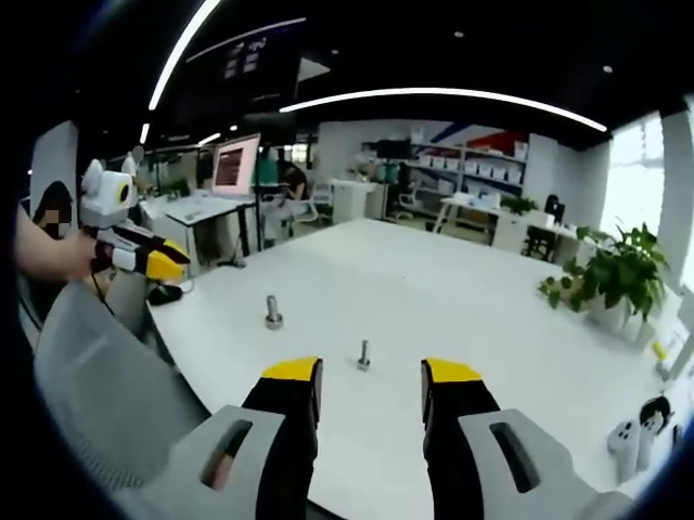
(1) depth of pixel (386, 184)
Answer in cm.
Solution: 398.3 cm
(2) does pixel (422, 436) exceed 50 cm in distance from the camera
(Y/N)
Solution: N
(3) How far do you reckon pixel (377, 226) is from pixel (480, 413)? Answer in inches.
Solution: 45.8 in
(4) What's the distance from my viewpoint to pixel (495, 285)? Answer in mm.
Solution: 648 mm
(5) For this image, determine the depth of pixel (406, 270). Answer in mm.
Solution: 714 mm
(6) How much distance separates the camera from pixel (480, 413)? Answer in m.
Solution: 0.050 m
